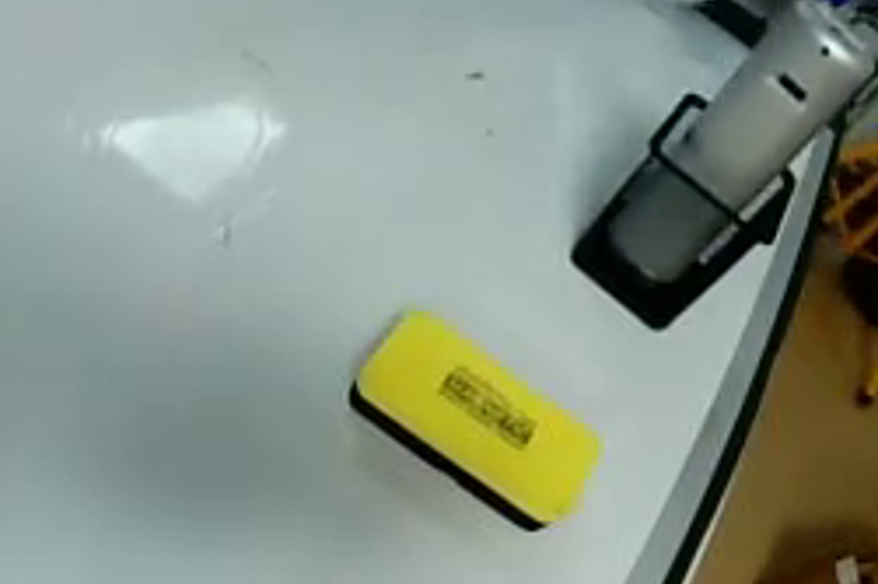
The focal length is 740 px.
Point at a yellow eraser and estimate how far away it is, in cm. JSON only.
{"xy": [522, 452], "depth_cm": 31.8}
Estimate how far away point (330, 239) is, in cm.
37.2
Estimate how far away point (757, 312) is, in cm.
45.4
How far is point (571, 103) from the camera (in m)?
0.49
